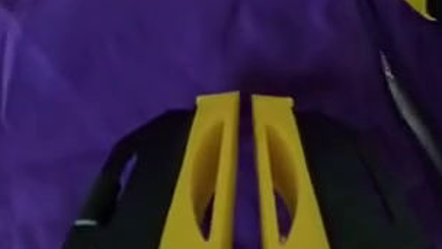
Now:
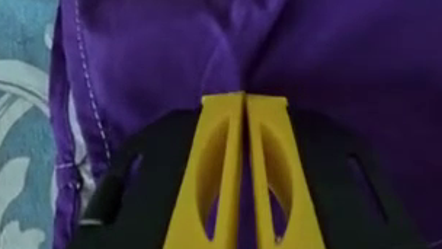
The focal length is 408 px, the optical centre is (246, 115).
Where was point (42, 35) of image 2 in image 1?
out of view
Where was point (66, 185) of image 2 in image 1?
out of view
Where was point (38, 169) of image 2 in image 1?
out of view
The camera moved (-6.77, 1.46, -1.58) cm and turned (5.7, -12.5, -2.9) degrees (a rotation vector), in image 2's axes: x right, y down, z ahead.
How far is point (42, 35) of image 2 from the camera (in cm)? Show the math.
Same point in image 1: out of view, so can't triangulate
Estimated depth ≈ 24.9 cm
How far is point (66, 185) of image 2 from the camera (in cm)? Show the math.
Same point in image 1: out of view, so can't triangulate
Estimated depth ≈ 21.8 cm
